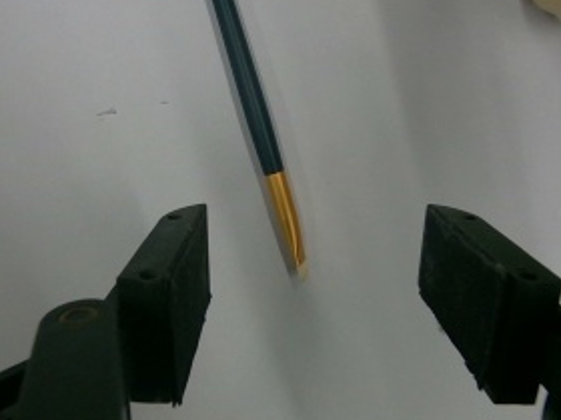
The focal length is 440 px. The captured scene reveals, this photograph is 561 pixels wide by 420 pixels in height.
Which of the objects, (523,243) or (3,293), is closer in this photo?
(3,293)

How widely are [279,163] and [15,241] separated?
9.6 cm

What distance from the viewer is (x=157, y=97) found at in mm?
148

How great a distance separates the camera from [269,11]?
0.483ft

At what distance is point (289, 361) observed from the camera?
17.3 cm

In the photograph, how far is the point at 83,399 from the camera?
0.163ft

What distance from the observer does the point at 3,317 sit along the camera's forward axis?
0.155m

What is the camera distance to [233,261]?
16.2 cm

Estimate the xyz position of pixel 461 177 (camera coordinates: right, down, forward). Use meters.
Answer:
(0.070, -0.013, 0.168)

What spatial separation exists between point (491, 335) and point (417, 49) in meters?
0.116

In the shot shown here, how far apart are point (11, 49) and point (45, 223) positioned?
5.8cm

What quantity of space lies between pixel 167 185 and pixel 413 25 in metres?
0.104

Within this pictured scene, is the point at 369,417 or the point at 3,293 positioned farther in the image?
the point at 369,417

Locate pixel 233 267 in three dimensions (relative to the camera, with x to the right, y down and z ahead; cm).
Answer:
(-1.7, 2.1, 16.2)

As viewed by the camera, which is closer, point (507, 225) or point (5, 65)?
point (5, 65)

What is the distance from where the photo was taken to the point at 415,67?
0.157 m

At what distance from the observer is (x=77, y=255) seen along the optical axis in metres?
0.154

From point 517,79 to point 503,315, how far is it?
125 millimetres

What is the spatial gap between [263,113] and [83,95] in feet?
0.198

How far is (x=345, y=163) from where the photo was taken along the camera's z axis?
16.1cm

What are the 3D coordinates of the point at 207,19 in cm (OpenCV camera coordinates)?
(-2.4, -6.4, 14.5)
